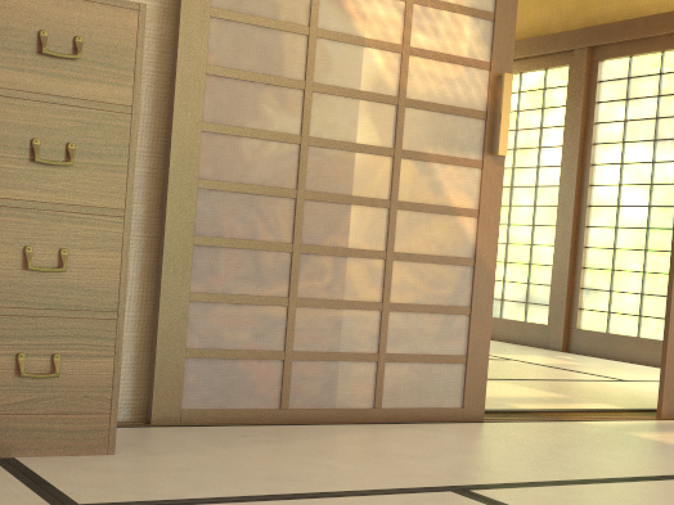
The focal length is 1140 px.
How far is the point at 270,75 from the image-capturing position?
3.75 metres

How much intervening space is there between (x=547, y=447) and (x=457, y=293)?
2.39 feet

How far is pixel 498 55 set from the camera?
166 inches

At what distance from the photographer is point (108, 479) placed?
2701mm

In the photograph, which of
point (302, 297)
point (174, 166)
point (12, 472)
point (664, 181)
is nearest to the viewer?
point (12, 472)

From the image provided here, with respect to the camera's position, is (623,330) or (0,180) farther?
(623,330)

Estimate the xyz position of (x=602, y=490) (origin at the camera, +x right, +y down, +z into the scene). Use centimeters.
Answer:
(71, 64, 302)

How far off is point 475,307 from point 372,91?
0.89 metres

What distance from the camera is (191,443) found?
3.27 metres

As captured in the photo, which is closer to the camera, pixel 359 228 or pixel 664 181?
pixel 359 228

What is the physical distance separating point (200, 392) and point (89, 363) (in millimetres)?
738

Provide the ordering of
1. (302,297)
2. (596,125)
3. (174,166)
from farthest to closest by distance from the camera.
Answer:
1. (596,125)
2. (302,297)
3. (174,166)

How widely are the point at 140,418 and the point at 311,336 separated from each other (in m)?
0.63

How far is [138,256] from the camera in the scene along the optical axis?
144 inches

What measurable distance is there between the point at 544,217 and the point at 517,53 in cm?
133

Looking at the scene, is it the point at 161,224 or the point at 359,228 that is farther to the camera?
the point at 359,228

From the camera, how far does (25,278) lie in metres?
2.88

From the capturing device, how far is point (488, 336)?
4236 millimetres

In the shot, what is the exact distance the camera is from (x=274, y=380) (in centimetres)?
380

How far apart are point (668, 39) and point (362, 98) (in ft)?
14.4

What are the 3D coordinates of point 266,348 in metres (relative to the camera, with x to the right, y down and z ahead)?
(-0.23, 0.32, 3.78)

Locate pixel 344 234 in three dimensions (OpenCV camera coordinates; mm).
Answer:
(25, -61, 3915)

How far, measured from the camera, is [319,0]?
384 centimetres
